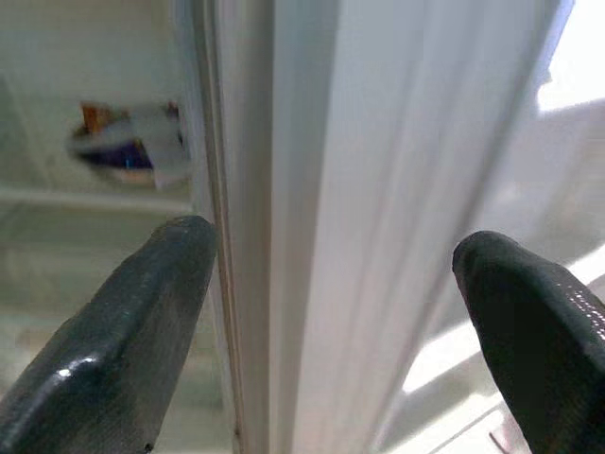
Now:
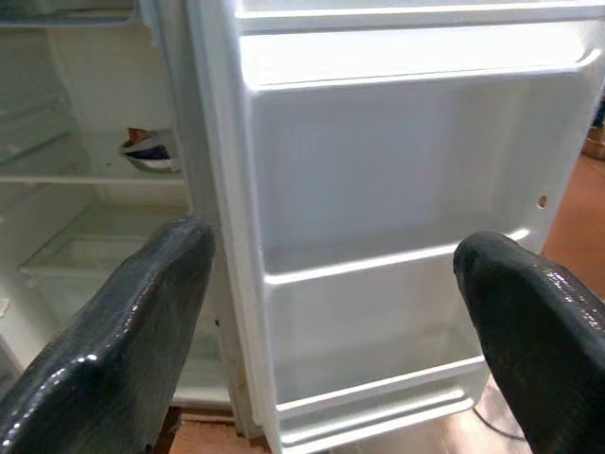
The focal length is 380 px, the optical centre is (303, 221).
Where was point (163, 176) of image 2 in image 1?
[141, 195]
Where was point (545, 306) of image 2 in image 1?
on the gripper
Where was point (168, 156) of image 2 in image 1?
[150, 162]
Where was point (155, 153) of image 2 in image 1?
[126, 156]
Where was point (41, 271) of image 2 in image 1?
out of view
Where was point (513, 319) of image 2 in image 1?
on the gripper
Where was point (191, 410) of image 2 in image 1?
out of view
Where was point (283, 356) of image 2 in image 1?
out of view
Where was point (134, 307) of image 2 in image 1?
on the gripper
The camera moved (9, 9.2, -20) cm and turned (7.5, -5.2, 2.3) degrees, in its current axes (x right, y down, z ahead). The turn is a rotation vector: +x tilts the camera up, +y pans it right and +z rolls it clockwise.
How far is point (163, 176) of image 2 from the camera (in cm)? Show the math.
Same point in image 1: (141, 195)
Lens distortion: small
Without the rotation = (141, 195) rotated by (-7.5, 5.2, -2.3) degrees = (180, 251)
Shift in y = 251 - 176 = 75 px
Pixels from centre = 251 - 221 = 30 px
Depth = (focal length · move down - pixels from centre · move ahead) / shift = (380 · 9.2 - 30 · (-20)) / 75 = (3496 - (-600)) / 75 = 4096 / 75 = 54.6 cm
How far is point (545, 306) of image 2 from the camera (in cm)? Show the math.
Same point in image 1: it moves with the camera, so can't triangulate
Depth by eye ≈ 6.7 cm
